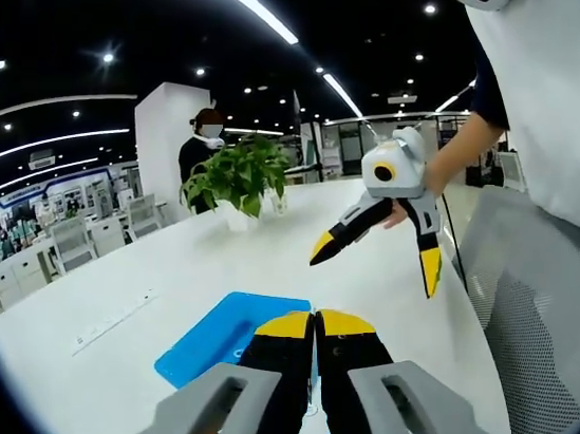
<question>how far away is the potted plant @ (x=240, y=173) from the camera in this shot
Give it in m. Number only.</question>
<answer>0.64</answer>
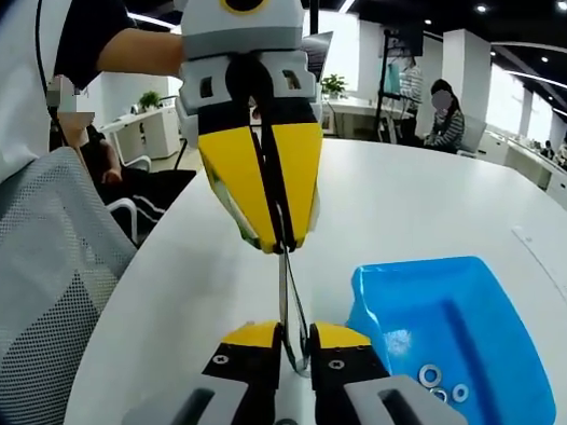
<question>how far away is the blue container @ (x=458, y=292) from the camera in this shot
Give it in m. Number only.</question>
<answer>0.14</answer>
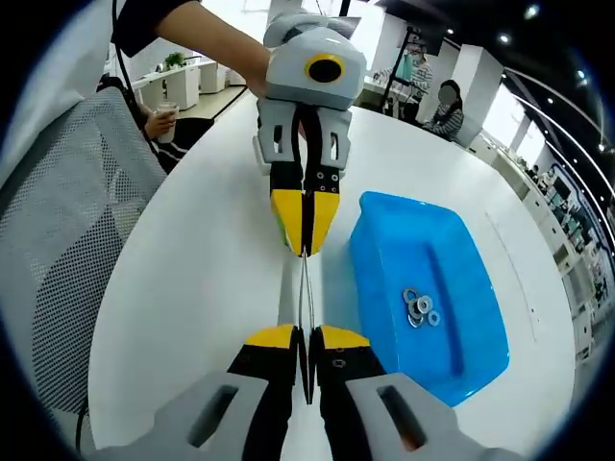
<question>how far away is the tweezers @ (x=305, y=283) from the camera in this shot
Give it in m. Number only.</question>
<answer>0.16</answer>
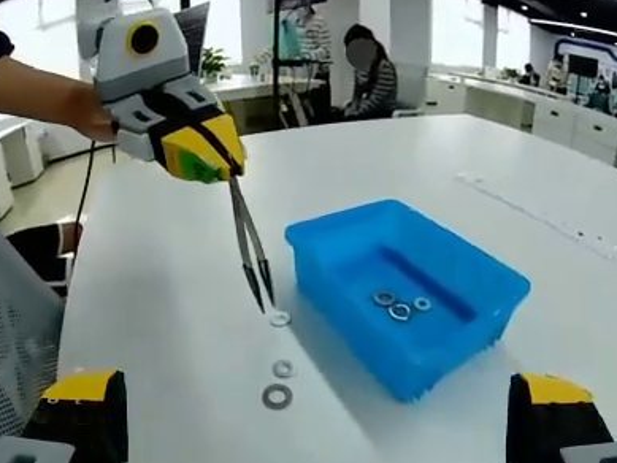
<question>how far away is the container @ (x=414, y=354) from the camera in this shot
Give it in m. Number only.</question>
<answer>0.16</answer>
